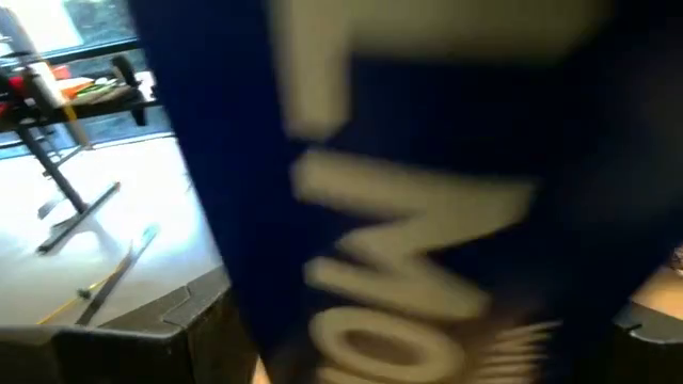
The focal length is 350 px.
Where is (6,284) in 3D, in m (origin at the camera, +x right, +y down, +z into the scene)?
(-1.801, 0.473, 1.827)

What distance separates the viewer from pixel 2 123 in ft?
4.994

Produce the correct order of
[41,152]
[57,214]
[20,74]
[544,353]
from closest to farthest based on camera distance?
[544,353] → [20,74] → [41,152] → [57,214]

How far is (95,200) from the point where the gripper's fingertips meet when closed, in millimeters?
2925

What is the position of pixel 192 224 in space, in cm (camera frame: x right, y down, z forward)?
(-89.3, 17.0, 202.1)

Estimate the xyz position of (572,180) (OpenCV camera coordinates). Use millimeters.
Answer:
(31, -2, 47)

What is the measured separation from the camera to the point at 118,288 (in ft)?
5.466

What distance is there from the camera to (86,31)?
2.748m

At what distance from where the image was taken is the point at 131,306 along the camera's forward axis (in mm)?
1551

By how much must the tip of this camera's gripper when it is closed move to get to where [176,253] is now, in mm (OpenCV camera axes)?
(-902, 288, 1714)

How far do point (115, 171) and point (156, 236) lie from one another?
1250 millimetres

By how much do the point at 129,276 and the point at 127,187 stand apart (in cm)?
110.1

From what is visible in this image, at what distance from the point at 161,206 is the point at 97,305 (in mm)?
798

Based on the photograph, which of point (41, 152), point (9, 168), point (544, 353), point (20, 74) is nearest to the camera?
point (544, 353)

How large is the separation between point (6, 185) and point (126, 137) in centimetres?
97.2

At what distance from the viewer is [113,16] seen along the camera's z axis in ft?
8.843

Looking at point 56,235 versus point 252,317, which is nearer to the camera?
point 252,317

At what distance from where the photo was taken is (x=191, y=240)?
6.211ft

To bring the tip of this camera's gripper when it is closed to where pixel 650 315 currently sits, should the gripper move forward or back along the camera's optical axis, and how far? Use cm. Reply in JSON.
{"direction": "back", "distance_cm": 4.7}

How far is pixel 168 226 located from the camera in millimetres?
2041

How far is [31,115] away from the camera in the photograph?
156.4 cm

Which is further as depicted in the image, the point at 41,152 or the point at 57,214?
the point at 57,214

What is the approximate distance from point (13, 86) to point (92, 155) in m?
1.892

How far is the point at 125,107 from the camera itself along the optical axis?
1543 mm

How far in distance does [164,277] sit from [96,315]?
309 millimetres

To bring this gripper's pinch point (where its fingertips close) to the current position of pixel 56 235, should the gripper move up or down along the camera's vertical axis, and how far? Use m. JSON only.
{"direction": "down", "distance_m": 0.229}

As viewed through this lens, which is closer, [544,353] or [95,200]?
[544,353]
